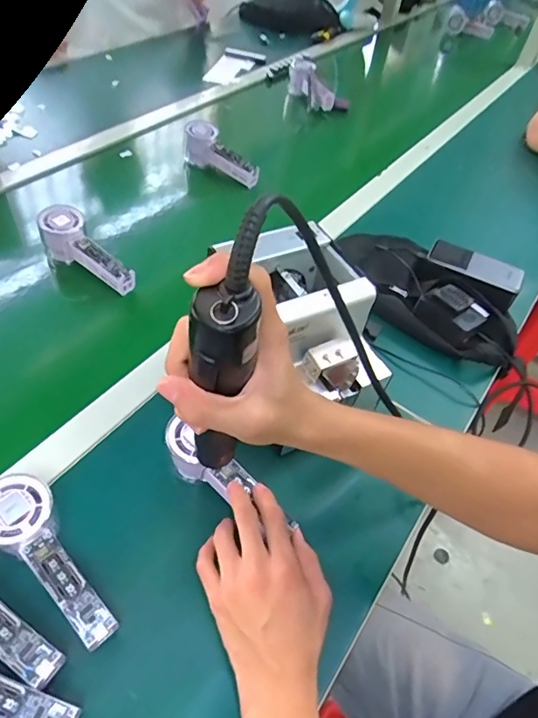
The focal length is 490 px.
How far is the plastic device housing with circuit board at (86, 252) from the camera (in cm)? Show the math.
Edge pixels: (46, 208), (124, 296)
Real span ≈ 15.7 cm
Span in pixels = √((124 − 46)² + (296 − 208)²) = 118 px
Distance from the camera = focal length × real span / span in pixels = 490 × 15.7 / 118 = 65.2 cm
